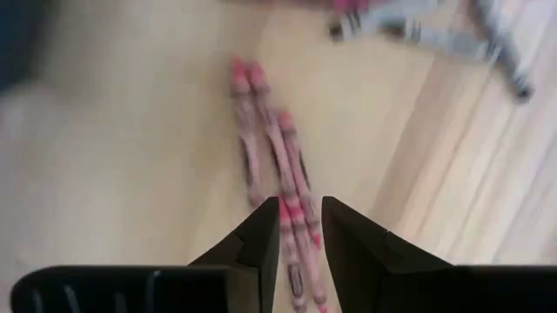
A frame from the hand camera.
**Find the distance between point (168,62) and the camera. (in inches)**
5.4 inches

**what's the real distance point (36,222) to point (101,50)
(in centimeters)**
8.9 centimeters

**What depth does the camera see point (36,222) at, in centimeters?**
13.7 centimeters

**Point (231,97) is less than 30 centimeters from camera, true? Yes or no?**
yes

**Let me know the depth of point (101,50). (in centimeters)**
12.8 centimeters

